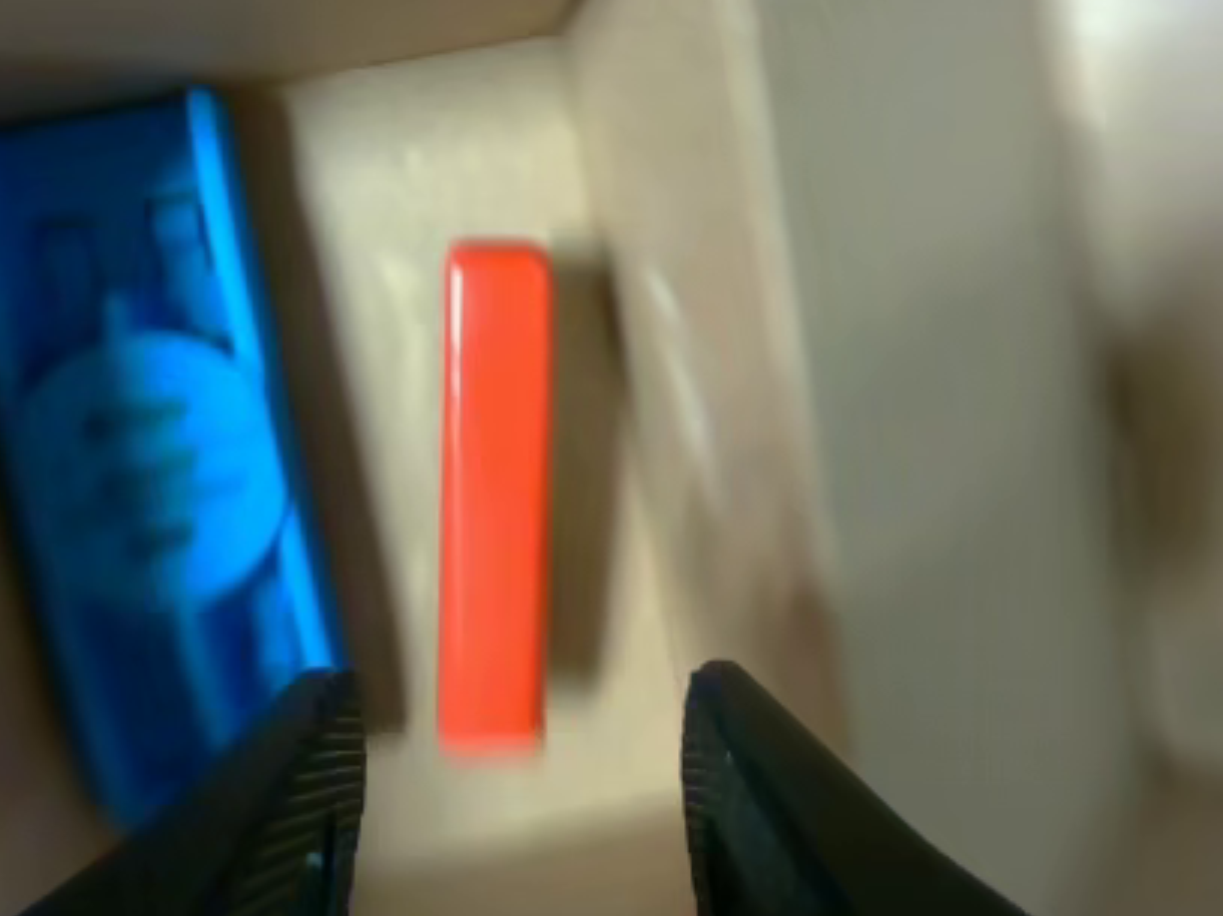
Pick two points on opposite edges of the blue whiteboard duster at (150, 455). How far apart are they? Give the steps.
Physical span ≈ 5.5 cm
Endpoints: (6, 487), (290, 425)
Span in pixels = sqrt((290 - 6)^2 + (487 - 425)^2) = 291 px
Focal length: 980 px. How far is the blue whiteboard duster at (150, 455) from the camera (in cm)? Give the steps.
Depth = focal length * physical span / span in pixels = 980 * 5.5 / 291 = 18.5 cm
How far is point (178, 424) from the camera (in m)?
0.186
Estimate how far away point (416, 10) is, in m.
0.173
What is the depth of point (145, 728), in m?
0.199
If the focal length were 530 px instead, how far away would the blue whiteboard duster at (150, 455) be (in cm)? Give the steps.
Depth = focal length * physical span / span in pixels = 530 * 5.5 / 291 = 10.0 cm
